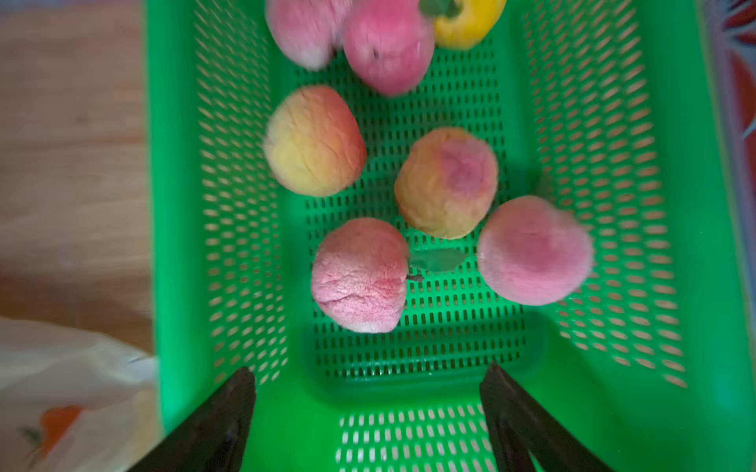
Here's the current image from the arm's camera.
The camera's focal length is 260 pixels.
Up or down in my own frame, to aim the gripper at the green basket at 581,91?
up

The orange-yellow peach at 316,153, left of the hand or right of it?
left

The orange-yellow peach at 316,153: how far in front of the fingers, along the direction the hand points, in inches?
4.0

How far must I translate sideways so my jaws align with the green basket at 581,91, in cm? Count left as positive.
-13.8

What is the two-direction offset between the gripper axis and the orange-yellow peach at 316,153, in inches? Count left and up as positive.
[1.3, 2.2]

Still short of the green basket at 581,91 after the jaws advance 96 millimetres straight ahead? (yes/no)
Yes

